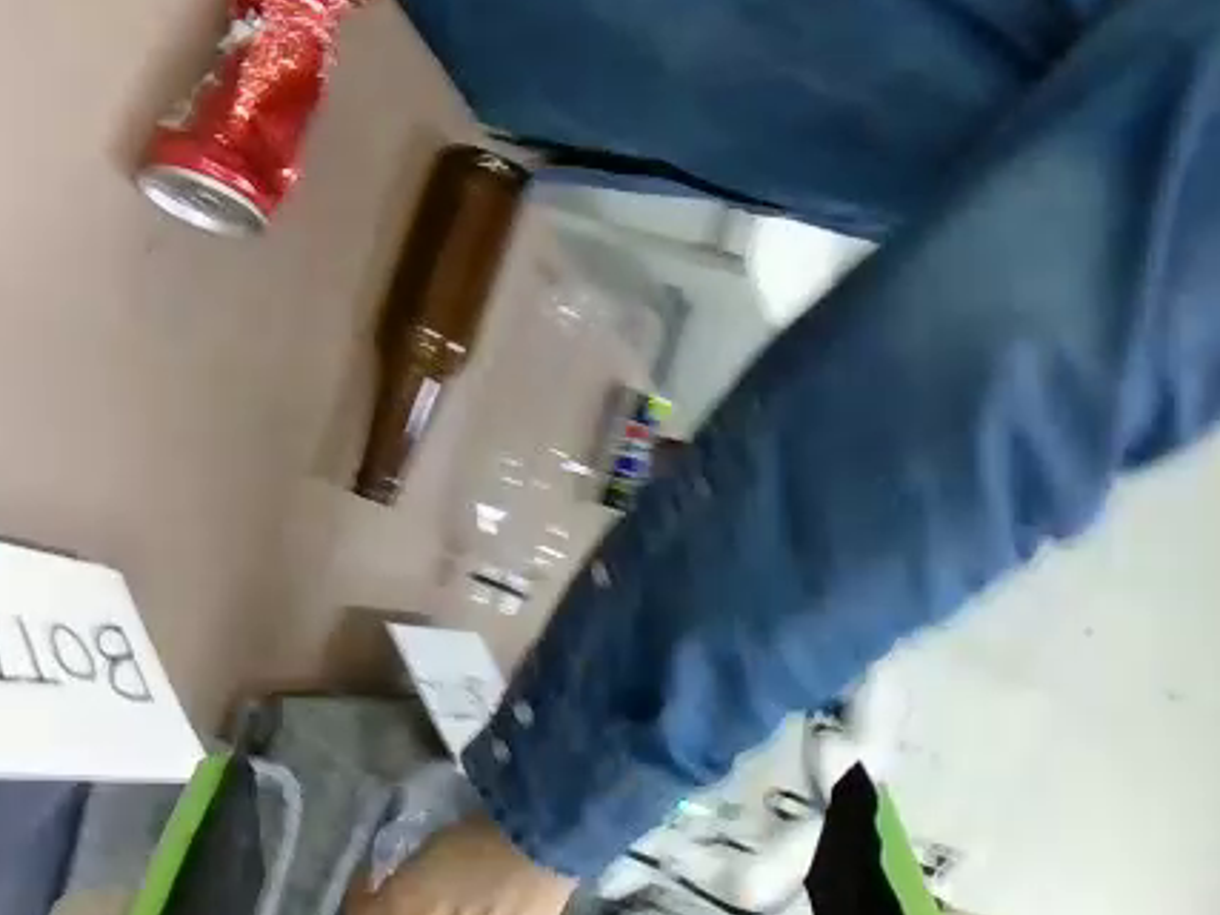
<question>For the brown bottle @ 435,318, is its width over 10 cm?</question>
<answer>No.</answer>
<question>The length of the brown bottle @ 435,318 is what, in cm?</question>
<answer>Somewhere around 19.5 cm.</answer>
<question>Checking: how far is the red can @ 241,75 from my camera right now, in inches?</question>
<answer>Somewhere near 13.9 in.</answer>
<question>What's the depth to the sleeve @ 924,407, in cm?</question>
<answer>I'd say 34.2 cm.</answer>
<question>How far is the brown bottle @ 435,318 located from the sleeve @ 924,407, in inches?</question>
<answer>I get 10.4 in.</answer>
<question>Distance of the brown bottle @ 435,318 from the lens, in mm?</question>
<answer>The camera is 526 mm from the brown bottle @ 435,318.</answer>
